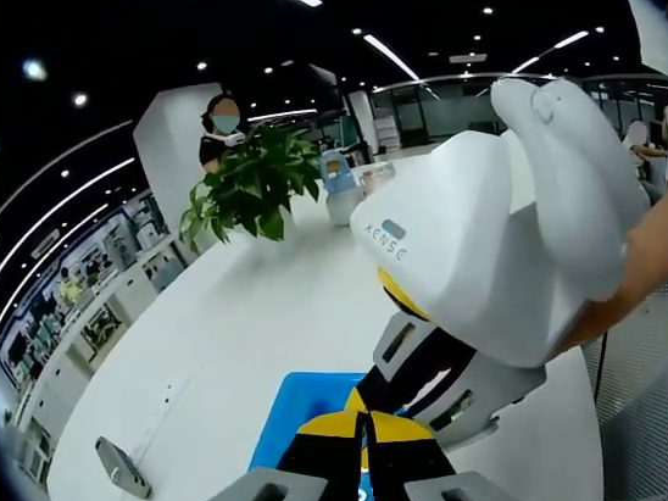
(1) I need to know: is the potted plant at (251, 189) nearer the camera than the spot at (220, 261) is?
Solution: yes
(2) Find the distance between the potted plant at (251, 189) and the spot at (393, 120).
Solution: 5439 millimetres
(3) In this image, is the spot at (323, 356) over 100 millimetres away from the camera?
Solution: yes
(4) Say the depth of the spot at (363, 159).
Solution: 1959 millimetres
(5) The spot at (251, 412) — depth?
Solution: 263 millimetres
